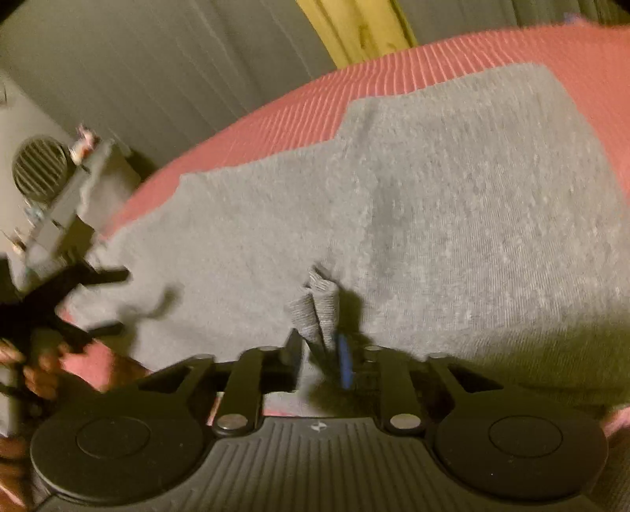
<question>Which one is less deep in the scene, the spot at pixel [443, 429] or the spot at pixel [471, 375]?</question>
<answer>The spot at pixel [443, 429]</answer>
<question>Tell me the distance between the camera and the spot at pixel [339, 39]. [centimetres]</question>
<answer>81.9 cm</answer>
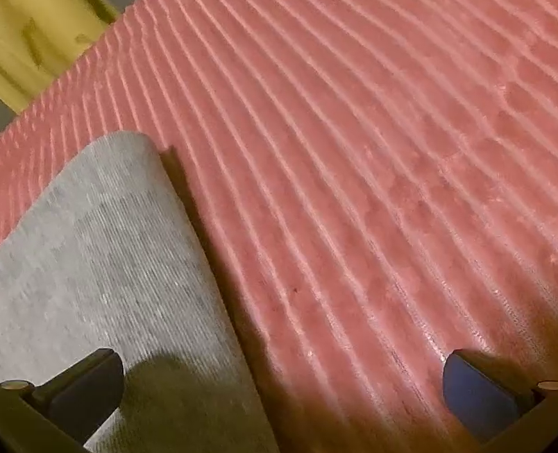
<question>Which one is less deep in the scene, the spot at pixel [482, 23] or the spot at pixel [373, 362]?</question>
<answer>The spot at pixel [373, 362]</answer>
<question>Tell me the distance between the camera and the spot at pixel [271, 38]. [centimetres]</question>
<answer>30.1 cm</answer>
